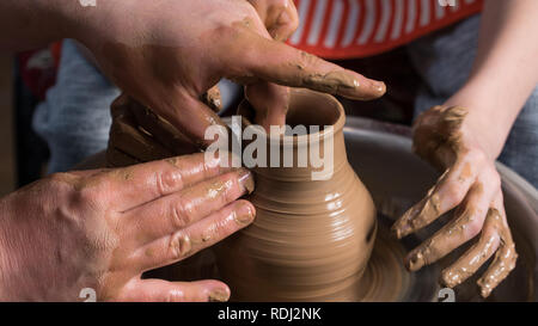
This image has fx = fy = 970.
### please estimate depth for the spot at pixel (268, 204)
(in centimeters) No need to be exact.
65 centimeters

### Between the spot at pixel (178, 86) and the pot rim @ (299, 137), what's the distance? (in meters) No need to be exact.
0.09 meters

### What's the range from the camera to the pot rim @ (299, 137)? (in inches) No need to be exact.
24 inches

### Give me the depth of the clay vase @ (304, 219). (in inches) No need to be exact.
25 inches

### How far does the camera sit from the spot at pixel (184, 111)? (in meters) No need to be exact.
0.64 meters

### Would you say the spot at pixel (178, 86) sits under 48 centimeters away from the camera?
No

